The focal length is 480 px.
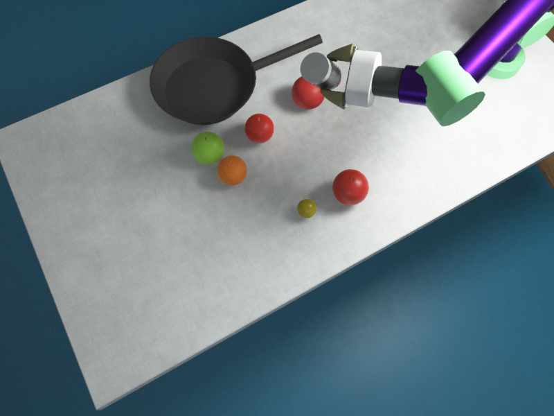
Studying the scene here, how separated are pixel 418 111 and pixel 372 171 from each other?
19.7 cm

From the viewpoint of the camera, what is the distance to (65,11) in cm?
207.8

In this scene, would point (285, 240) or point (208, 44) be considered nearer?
point (285, 240)

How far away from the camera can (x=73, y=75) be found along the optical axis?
1.943m

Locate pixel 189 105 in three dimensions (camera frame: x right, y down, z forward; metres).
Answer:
(-0.201, -0.234, 1.100)

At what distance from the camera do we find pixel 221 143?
39.71 inches

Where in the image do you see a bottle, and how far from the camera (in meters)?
(320,71), 0.799 meters

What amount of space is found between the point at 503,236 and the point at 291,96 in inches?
40.76

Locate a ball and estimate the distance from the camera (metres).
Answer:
(306, 208), 0.964 metres

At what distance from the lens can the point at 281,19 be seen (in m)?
1.212

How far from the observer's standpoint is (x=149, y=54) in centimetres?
198.9

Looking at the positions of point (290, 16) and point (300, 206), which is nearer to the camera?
point (300, 206)

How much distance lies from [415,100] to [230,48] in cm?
52.2

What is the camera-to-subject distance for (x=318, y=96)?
1054 mm

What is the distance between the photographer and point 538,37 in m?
1.044

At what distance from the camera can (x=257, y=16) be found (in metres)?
2.077

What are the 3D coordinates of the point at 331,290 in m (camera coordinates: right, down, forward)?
(0.181, 0.276, 1.602)

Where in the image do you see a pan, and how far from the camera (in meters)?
(210, 78), 1.132 meters

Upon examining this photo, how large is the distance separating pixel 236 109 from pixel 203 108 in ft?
0.244

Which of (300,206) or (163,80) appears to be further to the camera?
(163,80)
